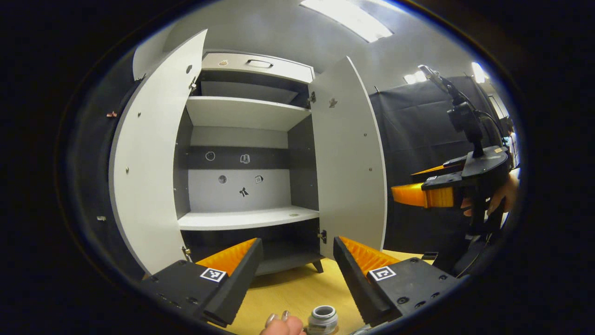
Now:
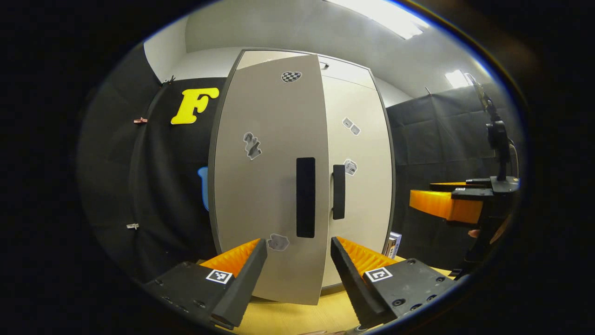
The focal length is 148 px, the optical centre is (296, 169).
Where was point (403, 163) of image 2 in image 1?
hidden
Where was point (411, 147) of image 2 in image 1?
hidden
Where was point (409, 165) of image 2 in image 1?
hidden
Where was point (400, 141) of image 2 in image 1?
hidden
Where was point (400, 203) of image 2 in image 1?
hidden
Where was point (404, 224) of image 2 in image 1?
hidden
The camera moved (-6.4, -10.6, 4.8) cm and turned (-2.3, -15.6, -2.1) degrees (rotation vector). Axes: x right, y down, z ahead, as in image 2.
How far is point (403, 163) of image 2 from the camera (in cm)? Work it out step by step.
Same point in image 1: hidden, so can't triangulate
Depth ≈ 94.6 cm
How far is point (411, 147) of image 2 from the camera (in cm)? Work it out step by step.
Same point in image 1: hidden, so can't triangulate
Depth ≈ 87.2 cm
